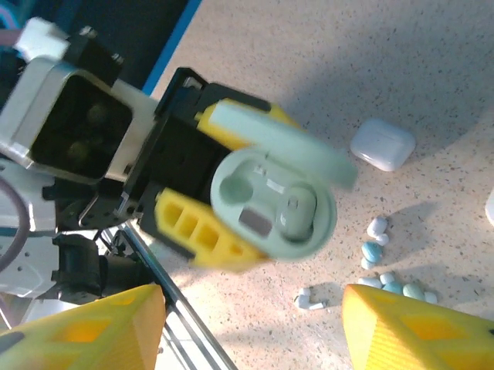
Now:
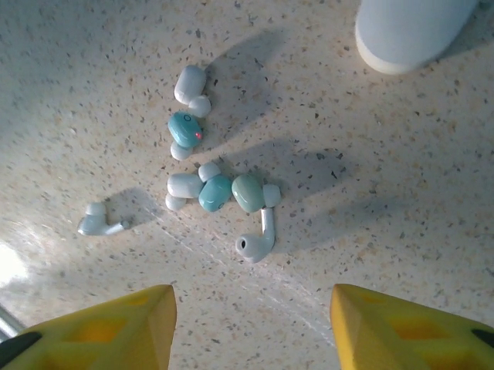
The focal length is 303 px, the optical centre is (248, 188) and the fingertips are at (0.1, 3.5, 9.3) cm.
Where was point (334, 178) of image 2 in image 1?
[476, 294]
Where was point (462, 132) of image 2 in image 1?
out of view
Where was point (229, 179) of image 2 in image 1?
[401, 285]
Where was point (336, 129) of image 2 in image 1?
[476, 263]
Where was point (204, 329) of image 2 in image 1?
out of view
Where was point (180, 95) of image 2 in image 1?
[371, 232]
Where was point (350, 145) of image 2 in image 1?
[487, 274]
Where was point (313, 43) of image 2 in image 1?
[457, 211]
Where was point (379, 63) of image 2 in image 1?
out of view
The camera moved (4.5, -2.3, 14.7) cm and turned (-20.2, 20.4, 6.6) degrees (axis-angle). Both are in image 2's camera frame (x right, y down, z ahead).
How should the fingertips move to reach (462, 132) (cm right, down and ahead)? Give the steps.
Same point in image 1: out of view, so can't triangulate
Depth by eye ≈ 13.8 cm
Right of the camera ≈ 9.9 cm
Down from the camera ≈ -2.6 cm
From the fingertips = (right, down, depth) − fingertips = (9.9, -2.6, 13.8) − (0.1, 3.5, 9.3) = (9.8, -6.1, 4.5) cm
Between the fingers? no
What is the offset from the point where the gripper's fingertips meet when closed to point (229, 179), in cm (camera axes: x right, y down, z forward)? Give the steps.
Same point in image 1: (401, 285)
Lens distortion: small
Corrected for the turn = (401, 285) rotated by (20.2, -20.4, -6.6) degrees = (281, 160)
Shift in x = 281 − 229 = 52 px
Pixels from centre = 281 − 248 = 33 px
Depth = (focal length × move right − pixels from centre × move ahead) / shift = (303 × 4.5 − 33 × 14.7) / 52 = (1363.5 − 485.1) / 52 = 878.4 / 52 = 16.9 cm
Right of the camera = (x − centre x) × depth / focal length = (229 − 248) × 16.9 / 303 = -1.1 cm
Down from the camera = (y − centre y) × depth / focal length = (179 − 188) × 16.9 / 303 = -0.5 cm
From the fingertips = (right, down, depth) − fingertips = (-1.1, -0.5, 16.9) − (0.1, 3.5, 9.3) = (-1.2, -4.0, 7.6) cm
Between the fingers? no
